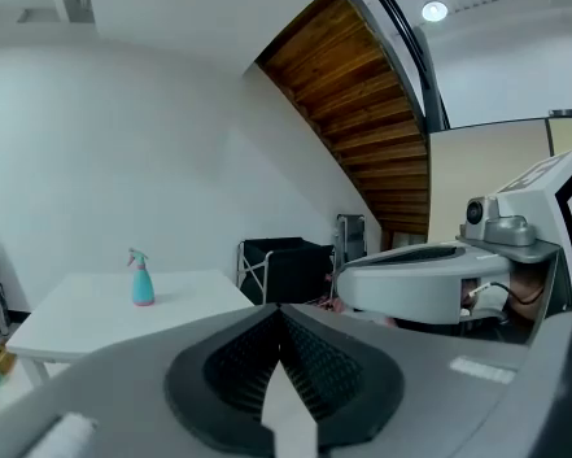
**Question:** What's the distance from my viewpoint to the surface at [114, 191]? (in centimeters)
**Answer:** 119.8

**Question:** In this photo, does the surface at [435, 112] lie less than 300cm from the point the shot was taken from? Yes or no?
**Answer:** yes

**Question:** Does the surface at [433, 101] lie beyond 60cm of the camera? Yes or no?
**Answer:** yes

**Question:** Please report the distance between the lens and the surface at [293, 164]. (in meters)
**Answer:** 2.186

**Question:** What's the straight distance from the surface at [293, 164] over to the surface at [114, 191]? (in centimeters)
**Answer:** 179.5

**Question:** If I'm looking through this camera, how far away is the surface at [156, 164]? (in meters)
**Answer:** 1.357

